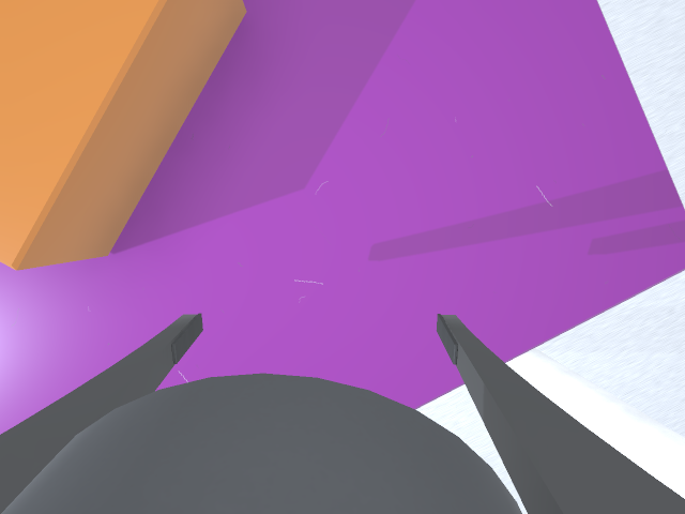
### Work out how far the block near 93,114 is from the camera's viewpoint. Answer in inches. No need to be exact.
It's roughly 5 in from the lens.

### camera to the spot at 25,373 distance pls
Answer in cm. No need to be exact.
Maybe 20 cm.

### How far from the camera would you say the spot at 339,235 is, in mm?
I'd say 206 mm.

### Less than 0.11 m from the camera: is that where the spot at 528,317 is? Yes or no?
no

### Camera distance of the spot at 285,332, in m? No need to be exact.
The camera is 0.21 m from the spot at 285,332.

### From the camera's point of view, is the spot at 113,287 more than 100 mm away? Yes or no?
yes

